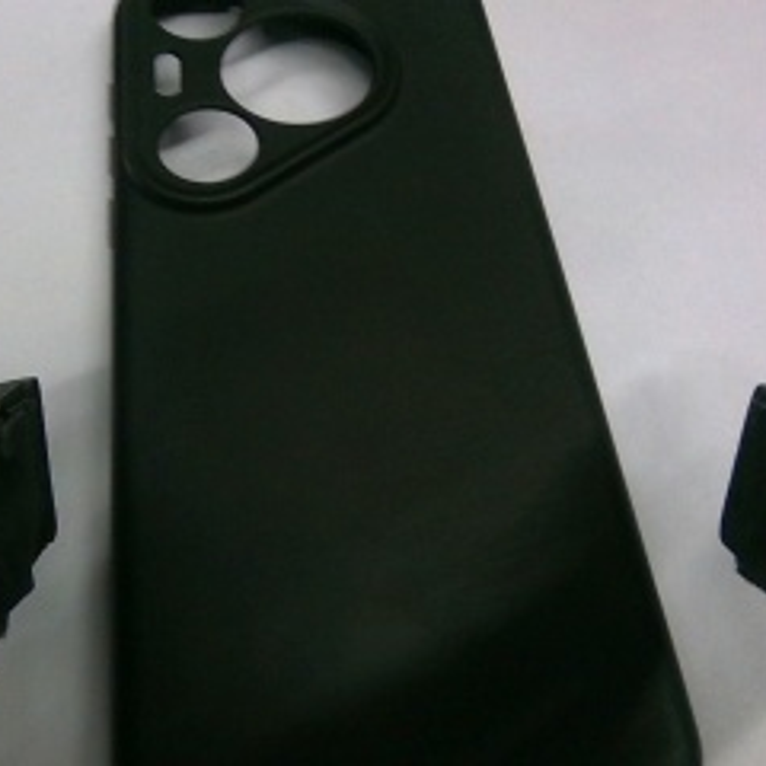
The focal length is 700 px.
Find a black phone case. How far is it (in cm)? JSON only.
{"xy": [390, 608], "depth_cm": 9.5}
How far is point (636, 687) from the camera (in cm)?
9.3
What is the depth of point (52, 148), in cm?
13.7
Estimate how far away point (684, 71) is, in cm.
15.4
